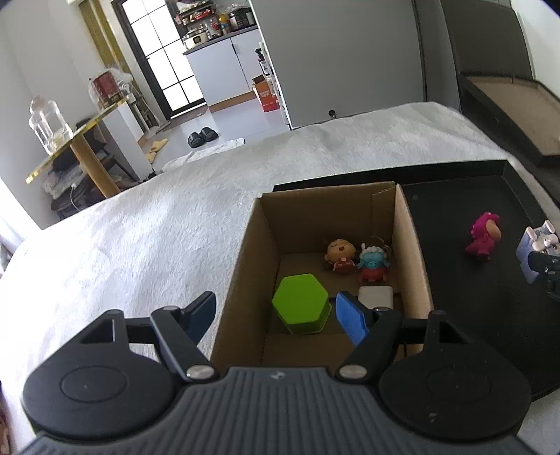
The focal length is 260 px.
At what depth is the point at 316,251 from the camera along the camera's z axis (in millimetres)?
309

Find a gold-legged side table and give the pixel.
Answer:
(72, 144)

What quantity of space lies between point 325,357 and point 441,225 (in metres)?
0.22

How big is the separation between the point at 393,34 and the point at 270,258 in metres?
1.48

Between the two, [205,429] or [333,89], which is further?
[333,89]

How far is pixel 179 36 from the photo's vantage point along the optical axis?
2.02m

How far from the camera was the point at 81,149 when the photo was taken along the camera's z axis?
0.76 metres

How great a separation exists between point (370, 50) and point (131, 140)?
5.319 ft

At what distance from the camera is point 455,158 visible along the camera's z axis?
35.8 centimetres

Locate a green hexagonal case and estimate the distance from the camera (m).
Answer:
(301, 302), 0.218 m

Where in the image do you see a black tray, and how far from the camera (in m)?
(490, 296), 0.205 m

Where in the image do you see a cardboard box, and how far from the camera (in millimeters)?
[251,242], 239 millimeters

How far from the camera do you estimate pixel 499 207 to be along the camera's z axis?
26.8cm

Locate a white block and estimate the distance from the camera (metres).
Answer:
(375, 296), 0.228 metres

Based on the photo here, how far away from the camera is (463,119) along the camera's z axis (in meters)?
0.42

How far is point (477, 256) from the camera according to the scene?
9.10 inches

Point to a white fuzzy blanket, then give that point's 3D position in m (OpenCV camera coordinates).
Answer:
(140, 228), at (-0.289, -0.011, 0.501)

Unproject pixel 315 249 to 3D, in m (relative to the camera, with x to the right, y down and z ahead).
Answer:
(0.046, 0.019, 0.306)

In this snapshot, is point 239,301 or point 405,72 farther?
point 405,72

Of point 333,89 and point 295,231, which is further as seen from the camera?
point 333,89

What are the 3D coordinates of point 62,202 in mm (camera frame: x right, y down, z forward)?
(-1215, -175, 1096)

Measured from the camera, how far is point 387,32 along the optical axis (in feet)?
3.29

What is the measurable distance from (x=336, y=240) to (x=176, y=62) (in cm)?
300.7
